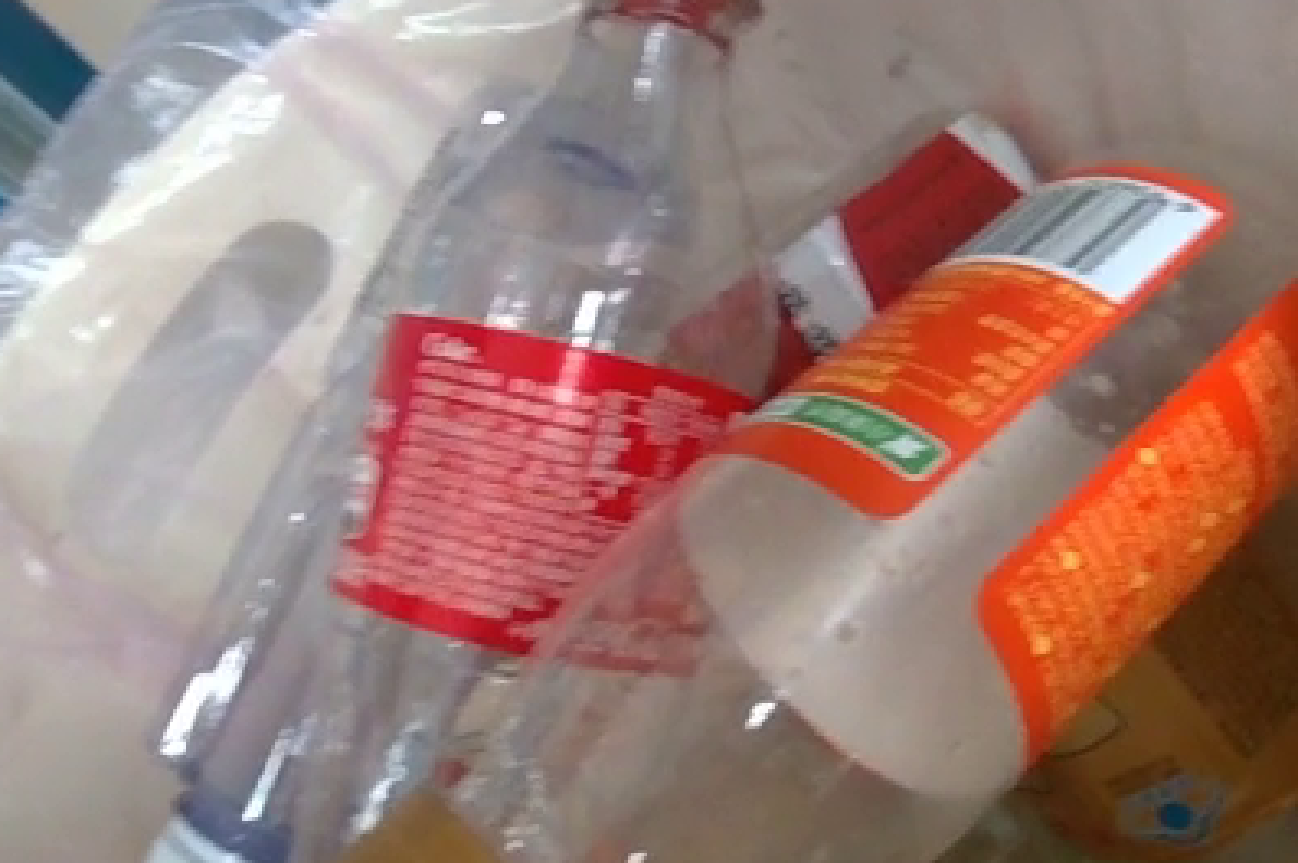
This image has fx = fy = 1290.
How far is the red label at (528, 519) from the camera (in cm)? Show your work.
Actual span ≈ 4.4 cm
Edges: (495, 649), (573, 349)
Apparent span = sqrt((573 - 495)^2 + (649 - 349)^2) = 310 px
Distance from the camera = focal length * actual span / apparent span = 1290 * 4.4 / 310 = 18.3 cm
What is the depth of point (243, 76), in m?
0.240
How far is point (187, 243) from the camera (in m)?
0.248
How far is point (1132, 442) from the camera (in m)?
0.154
